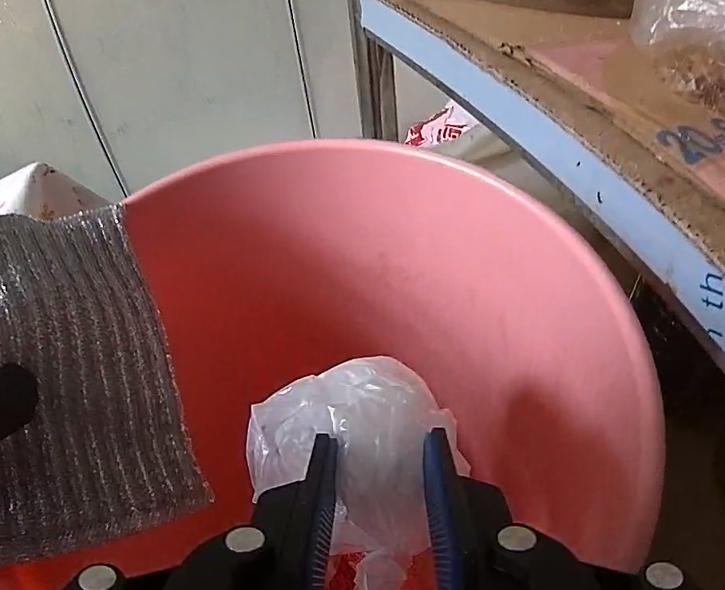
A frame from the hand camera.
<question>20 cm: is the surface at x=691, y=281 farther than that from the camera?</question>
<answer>Nope</answer>
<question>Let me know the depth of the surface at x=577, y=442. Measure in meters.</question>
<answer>0.147 m</answer>
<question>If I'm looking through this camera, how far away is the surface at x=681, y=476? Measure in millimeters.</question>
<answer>357 mm</answer>
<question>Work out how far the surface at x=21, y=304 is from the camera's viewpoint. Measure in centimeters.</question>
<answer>12.4 cm</answer>
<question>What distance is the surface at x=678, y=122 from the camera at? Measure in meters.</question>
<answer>0.147 m</answer>
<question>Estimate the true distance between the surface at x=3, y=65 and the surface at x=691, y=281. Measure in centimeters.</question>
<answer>95.1 cm</answer>
